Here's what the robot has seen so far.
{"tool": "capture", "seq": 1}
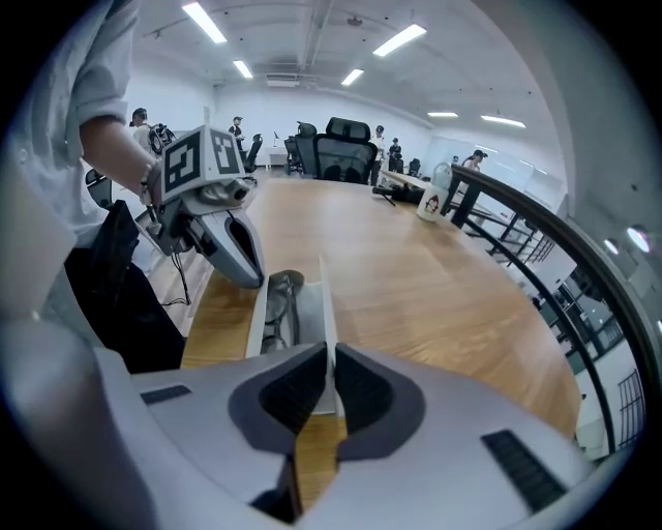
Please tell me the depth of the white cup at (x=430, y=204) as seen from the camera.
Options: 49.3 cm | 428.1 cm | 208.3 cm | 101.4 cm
49.3 cm
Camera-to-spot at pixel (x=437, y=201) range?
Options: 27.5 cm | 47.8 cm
47.8 cm
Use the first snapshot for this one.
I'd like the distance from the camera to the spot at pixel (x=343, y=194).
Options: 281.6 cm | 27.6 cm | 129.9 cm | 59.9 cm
59.9 cm
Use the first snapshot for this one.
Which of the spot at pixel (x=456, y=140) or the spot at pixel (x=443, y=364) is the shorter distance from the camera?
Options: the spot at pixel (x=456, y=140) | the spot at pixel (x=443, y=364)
the spot at pixel (x=443, y=364)
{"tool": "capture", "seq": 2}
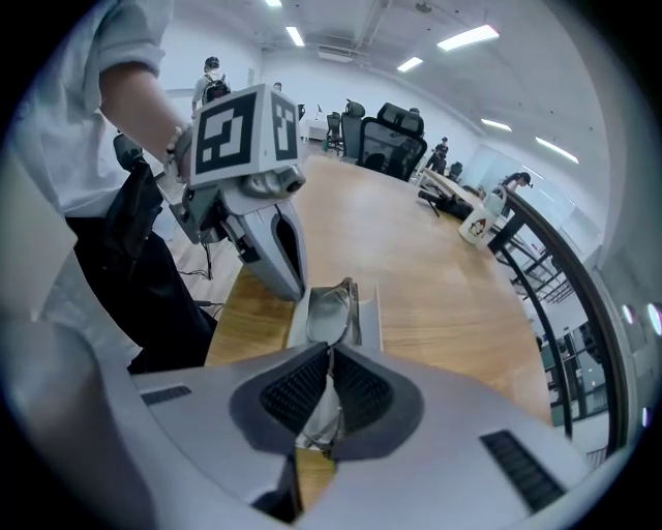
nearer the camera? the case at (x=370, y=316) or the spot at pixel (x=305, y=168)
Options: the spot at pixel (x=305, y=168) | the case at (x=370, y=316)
the case at (x=370, y=316)
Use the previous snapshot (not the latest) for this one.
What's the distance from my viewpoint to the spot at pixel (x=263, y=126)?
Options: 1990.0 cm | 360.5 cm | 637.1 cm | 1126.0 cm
360.5 cm
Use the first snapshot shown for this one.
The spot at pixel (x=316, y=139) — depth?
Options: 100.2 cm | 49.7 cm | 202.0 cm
100.2 cm
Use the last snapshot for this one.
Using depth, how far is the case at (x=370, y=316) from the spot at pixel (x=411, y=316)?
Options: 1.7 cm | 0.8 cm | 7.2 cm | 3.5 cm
7.2 cm
